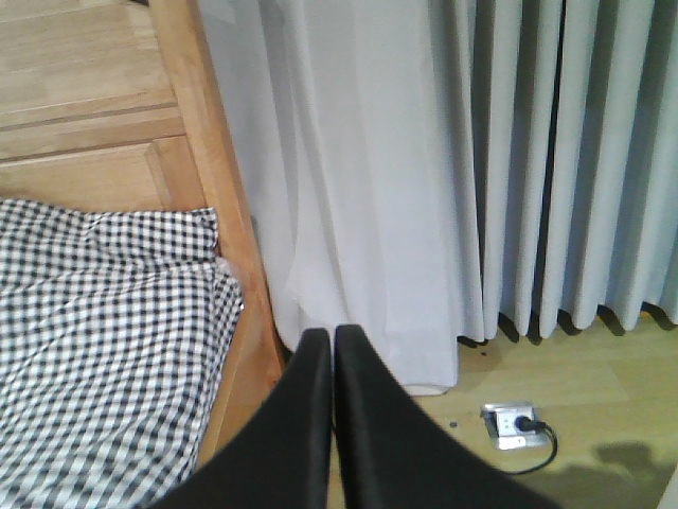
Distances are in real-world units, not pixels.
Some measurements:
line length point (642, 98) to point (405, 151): 54.8 cm.
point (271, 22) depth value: 98.2 cm.
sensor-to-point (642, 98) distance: 114.0 cm.
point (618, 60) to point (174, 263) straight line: 94.7 cm.
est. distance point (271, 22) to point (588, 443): 108.9 cm.
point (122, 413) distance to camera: 68.6 cm.
